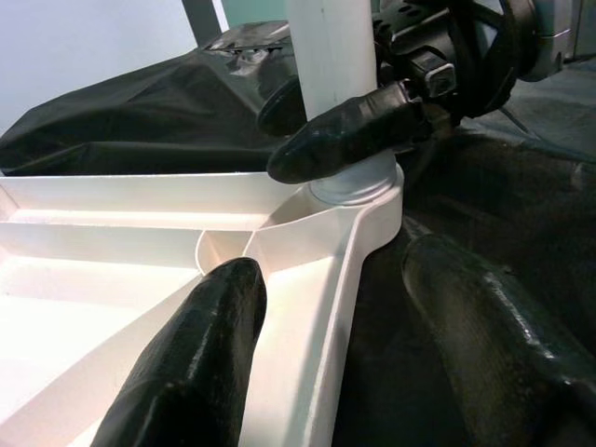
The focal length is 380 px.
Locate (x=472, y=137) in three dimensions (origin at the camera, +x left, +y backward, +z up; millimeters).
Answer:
(-115, -255, 58)

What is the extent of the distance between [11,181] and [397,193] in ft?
0.97

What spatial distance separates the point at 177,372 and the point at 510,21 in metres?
0.17

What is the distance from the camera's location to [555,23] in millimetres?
144

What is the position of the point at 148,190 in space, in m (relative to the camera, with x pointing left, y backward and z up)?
(0.105, -0.256, 0.022)

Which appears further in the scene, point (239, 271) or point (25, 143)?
point (25, 143)

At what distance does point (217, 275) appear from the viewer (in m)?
0.08

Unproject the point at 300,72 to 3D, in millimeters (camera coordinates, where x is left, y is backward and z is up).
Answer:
(1, -162, 65)

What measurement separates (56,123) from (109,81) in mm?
114

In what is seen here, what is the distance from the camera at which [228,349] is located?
6.7cm

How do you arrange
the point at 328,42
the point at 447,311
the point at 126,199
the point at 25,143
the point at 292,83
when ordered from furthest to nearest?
the point at 25,143, the point at 126,199, the point at 292,83, the point at 328,42, the point at 447,311

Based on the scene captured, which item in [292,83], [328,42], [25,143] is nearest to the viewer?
[328,42]

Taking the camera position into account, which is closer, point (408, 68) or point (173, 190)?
point (408, 68)

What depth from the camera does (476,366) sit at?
0.07 metres

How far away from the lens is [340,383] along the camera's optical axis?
143 mm

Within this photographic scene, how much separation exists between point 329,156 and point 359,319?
0.246 feet

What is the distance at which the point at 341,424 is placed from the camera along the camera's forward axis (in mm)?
136

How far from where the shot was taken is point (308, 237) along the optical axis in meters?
0.20

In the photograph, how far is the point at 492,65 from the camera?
160 millimetres

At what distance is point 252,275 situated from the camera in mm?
92

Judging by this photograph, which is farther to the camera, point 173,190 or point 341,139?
point 173,190

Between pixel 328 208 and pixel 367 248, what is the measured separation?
30mm

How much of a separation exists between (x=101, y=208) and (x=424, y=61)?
24.4 cm
